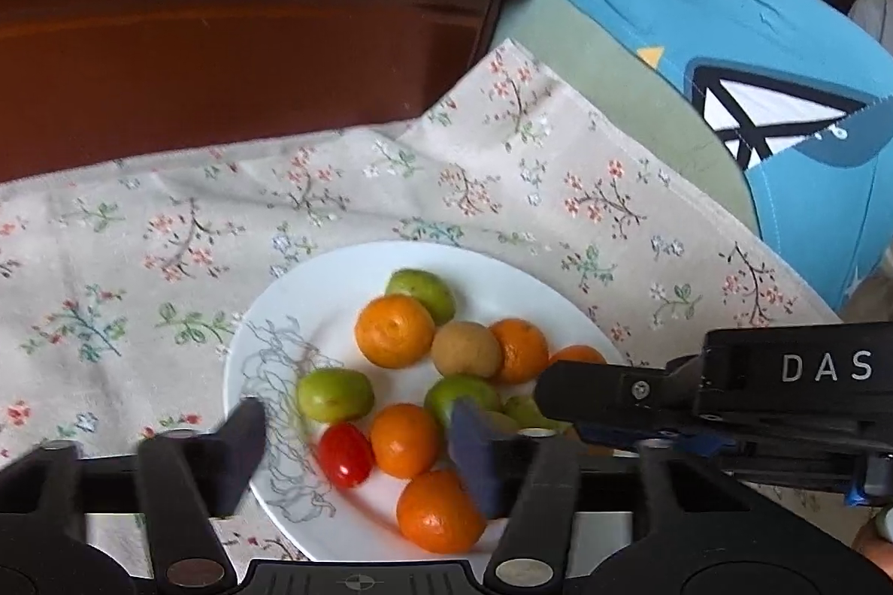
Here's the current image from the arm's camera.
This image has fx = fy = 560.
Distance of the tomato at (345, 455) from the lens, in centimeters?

20.4 cm

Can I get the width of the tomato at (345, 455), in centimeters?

2.0 cm

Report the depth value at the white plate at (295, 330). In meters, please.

0.257 m

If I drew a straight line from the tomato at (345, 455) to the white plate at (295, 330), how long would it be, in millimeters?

72 mm

